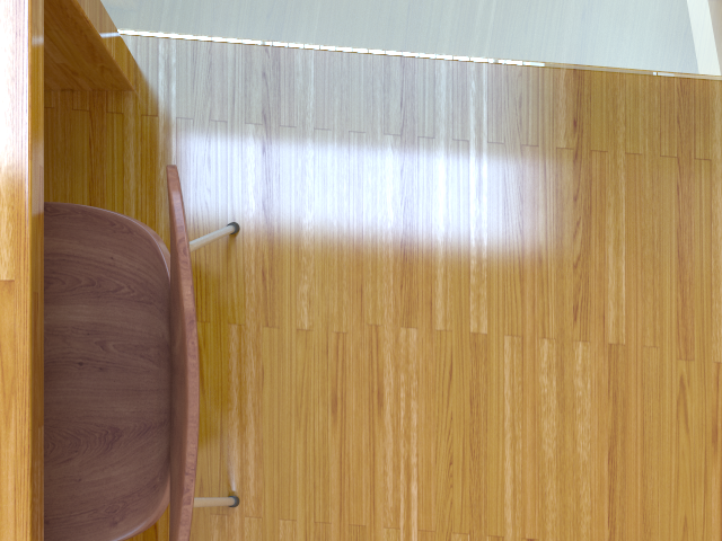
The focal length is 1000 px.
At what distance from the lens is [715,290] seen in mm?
1547

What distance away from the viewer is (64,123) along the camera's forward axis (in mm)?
1491

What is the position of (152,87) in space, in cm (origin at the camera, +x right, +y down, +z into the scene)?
(-31, -28, 150)

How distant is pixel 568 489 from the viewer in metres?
1.51

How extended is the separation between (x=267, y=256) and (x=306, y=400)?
0.22m

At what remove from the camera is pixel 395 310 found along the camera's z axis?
1511 millimetres

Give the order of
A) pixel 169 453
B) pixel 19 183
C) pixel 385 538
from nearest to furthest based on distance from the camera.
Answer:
pixel 19 183 → pixel 169 453 → pixel 385 538

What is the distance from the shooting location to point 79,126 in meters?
1.49

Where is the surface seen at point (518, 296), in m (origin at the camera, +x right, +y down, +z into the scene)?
(0.24, 0.04, 1.53)

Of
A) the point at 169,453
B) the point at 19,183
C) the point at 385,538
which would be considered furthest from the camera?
the point at 385,538

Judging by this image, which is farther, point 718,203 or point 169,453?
point 718,203

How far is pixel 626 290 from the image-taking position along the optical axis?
154 cm

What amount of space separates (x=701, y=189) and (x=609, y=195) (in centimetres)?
14

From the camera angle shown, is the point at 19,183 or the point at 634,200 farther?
the point at 634,200

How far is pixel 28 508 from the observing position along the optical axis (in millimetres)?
871

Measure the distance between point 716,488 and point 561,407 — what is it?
264mm

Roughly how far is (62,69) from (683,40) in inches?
32.9

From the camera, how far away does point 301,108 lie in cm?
152

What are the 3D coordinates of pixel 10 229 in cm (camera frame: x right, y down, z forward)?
(-31, -4, 88)

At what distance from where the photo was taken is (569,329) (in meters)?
1.53

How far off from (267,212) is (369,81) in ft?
0.82

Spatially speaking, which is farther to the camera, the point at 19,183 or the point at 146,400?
the point at 146,400

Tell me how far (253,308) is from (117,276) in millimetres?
402
